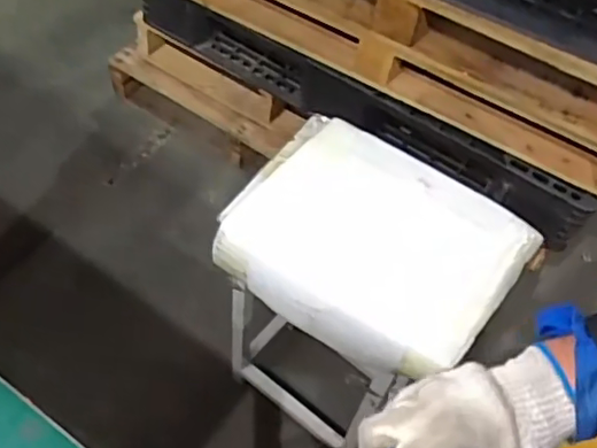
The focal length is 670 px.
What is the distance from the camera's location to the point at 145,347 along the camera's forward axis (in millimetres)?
1447

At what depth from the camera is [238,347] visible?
4.318 feet

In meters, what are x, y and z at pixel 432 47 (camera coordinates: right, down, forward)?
(0.229, -0.302, 1.160)

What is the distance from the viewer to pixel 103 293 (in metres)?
1.457

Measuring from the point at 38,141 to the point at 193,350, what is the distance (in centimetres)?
64.8

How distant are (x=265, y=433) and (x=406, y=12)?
856mm

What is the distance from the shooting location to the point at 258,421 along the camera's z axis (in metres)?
1.387

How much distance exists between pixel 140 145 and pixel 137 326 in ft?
1.618

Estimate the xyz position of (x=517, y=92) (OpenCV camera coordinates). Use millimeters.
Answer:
(372, -224, 1157)

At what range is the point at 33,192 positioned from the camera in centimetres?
166.4

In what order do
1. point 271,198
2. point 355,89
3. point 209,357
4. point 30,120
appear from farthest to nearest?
point 30,120, point 209,357, point 355,89, point 271,198

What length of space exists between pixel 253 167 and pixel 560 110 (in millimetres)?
751

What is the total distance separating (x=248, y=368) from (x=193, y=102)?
67.7cm

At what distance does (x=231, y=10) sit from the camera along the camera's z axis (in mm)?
1393

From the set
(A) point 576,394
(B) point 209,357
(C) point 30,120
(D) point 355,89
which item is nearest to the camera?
(A) point 576,394

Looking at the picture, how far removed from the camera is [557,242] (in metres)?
1.283

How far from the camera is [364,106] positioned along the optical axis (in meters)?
1.335

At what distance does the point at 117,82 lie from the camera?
1.732m

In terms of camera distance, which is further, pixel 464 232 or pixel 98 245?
pixel 98 245

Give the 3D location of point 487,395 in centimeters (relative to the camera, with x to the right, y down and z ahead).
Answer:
(13.1, 11.9, 47.2)

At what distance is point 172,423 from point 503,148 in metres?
0.845

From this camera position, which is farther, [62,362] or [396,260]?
[62,362]

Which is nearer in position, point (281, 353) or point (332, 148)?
point (332, 148)
